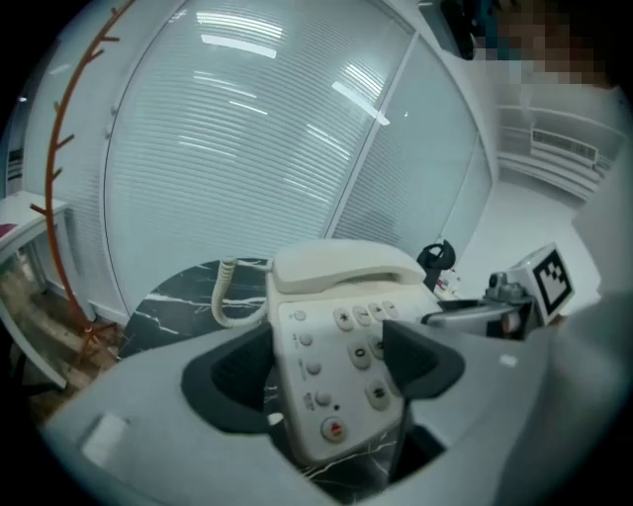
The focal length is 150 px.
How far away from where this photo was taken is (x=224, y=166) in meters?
0.443

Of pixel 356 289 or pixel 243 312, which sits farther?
pixel 243 312

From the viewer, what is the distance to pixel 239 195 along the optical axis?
0.510 metres

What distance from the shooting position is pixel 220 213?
50.9cm

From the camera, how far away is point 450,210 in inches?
44.38

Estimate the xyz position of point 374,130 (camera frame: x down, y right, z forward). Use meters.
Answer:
(-0.586, 0.270, 0.578)

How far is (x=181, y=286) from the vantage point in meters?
0.325

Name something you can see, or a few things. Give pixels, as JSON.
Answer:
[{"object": "coiled cord", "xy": [217, 297]}, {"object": "coat rack", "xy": [52, 148]}]

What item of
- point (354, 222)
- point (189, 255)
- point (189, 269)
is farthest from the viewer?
point (354, 222)

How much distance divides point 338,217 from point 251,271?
1.525 feet

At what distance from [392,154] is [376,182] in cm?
18.7

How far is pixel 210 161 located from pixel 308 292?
23.74 inches

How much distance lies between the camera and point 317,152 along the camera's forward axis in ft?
1.797

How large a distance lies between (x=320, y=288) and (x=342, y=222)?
2.197 feet

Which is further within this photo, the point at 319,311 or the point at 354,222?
the point at 354,222

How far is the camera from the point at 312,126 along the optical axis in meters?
0.488

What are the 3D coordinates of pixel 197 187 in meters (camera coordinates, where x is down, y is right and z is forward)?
(-0.238, -0.443, 0.433)

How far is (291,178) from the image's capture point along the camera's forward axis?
0.560 meters
